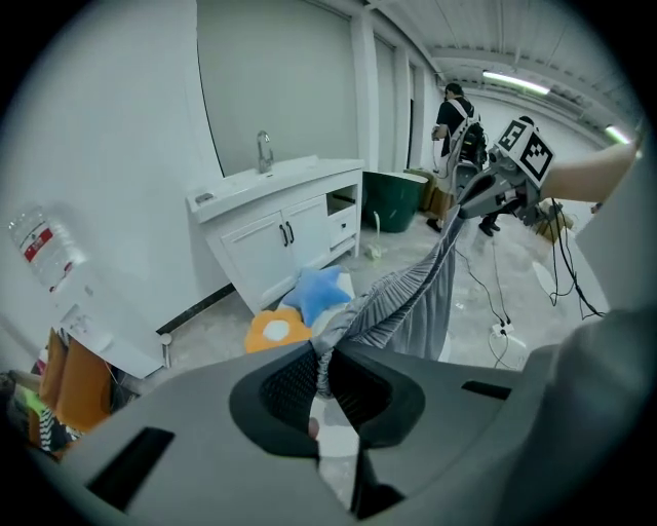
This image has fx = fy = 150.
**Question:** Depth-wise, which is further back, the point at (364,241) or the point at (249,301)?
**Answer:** Probably the point at (364,241).

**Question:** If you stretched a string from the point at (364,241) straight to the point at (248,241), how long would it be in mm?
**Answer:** Roughly 1199 mm.

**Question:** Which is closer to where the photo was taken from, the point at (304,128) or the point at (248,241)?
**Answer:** The point at (248,241) is closer.

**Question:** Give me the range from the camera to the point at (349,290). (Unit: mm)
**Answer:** Roughly 857 mm.

